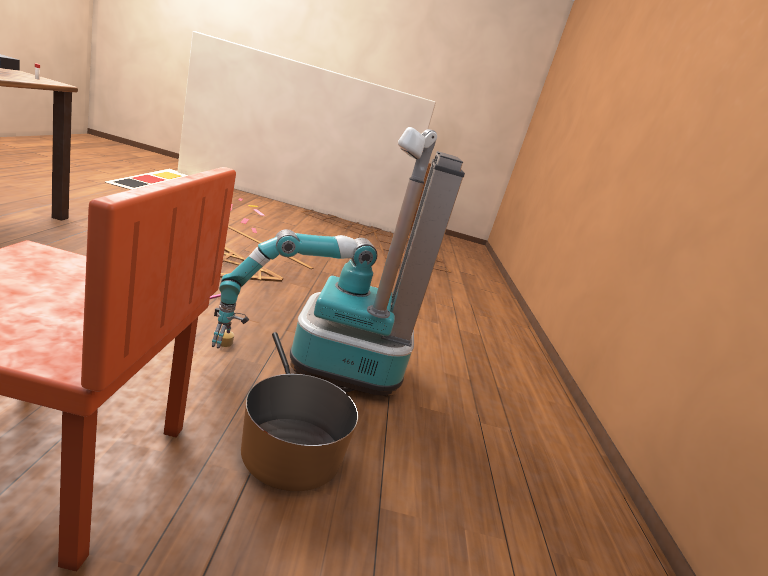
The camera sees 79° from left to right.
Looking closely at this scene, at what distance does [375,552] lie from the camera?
121.2cm

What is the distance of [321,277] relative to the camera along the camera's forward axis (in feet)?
9.590

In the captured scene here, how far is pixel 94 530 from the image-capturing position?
1069 mm

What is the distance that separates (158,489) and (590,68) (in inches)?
146.16

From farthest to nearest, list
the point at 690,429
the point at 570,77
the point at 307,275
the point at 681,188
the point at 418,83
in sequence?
the point at 418,83 → the point at 570,77 → the point at 307,275 → the point at 681,188 → the point at 690,429

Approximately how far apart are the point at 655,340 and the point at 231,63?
12.973 feet

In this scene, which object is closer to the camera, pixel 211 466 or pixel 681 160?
pixel 211 466

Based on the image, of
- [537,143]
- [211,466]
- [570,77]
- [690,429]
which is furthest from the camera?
[537,143]

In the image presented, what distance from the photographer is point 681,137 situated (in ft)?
6.657

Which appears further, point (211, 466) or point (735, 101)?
point (735, 101)

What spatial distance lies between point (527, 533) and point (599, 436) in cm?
78.7

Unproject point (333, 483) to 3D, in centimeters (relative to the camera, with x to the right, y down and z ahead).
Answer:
(-15.2, 58.9, 139.1)

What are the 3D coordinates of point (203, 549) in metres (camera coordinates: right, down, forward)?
(-0.428, 0.621, 1.096)

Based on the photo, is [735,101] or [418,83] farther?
[418,83]

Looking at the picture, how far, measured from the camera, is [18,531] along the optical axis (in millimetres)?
1022

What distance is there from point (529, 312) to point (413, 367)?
1.403m

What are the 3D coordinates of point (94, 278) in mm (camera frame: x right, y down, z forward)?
(-452, -15, 721)

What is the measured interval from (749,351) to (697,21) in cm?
166.7

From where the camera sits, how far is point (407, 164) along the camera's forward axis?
4275 millimetres

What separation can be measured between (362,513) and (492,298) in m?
2.384

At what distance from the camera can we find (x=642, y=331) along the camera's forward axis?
1.927 meters

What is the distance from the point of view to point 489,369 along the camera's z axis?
2366mm

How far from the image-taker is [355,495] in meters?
1.371
